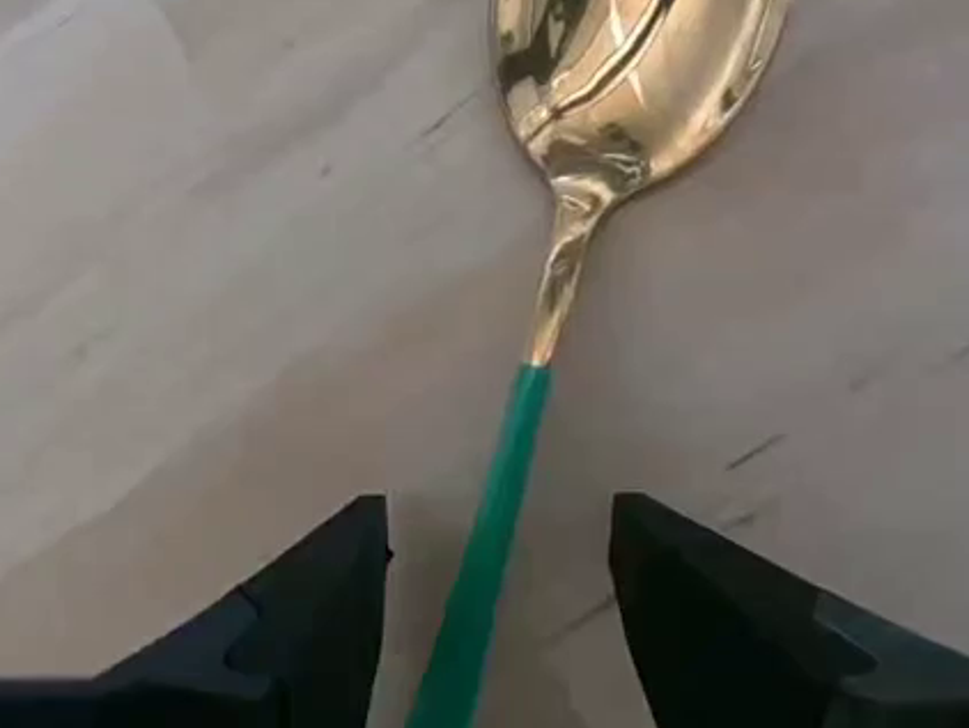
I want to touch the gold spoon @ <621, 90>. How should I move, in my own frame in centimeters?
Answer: To get to the gold spoon @ <621, 90>: 1.8 cm to the right, 6.0 cm up and 2.3 cm forward.
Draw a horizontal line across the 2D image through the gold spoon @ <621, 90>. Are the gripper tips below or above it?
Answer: The gripper tips appear below the gold spoon @ <621, 90> in the 2D image.
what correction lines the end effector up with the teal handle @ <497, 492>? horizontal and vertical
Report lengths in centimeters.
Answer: 0.0 cm to the left and 0.4 cm up.
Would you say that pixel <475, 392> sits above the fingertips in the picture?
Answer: Yes.
